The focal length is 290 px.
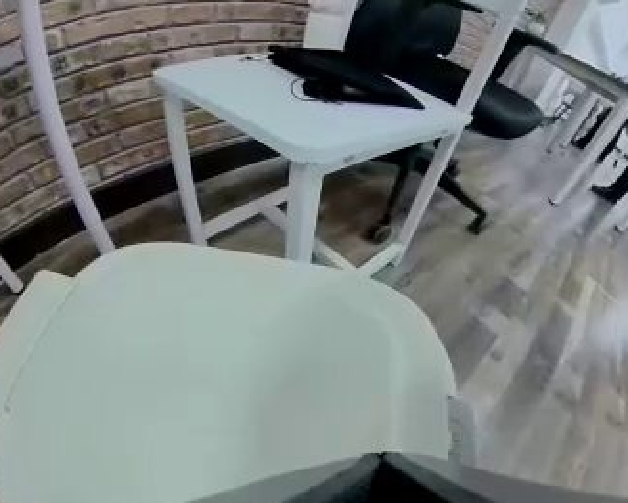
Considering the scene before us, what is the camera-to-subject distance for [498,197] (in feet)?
3.813

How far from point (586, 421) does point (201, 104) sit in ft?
3.400

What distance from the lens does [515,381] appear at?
1.776 ft

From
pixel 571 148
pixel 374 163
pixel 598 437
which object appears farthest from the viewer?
pixel 571 148

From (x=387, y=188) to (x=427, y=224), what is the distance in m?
0.213

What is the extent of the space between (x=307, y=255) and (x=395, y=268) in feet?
1.462

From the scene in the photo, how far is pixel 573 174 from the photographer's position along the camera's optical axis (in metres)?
1.121

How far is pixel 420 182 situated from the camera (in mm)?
1082

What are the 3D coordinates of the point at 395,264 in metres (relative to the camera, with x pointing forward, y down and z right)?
(0.768, 0.033, 0.221)

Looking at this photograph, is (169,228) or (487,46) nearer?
(487,46)

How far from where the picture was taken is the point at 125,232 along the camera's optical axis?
76.1cm

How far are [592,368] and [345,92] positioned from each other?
976mm

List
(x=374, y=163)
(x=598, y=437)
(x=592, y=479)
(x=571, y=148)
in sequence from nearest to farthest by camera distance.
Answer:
(x=592, y=479)
(x=598, y=437)
(x=374, y=163)
(x=571, y=148)

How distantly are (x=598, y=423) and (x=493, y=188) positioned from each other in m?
1.097

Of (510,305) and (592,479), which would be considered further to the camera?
(510,305)

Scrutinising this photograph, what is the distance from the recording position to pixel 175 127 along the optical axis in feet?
1.599

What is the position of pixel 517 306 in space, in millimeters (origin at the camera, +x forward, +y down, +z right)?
(711, 149, 603)

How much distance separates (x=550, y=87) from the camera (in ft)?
6.572

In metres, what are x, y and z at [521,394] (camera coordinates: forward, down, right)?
(0.516, 0.334, 0.490)

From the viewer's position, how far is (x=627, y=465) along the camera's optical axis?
1.129ft

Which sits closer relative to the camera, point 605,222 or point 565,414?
point 565,414

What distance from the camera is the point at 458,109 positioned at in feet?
1.537

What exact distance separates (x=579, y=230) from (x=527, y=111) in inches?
37.92
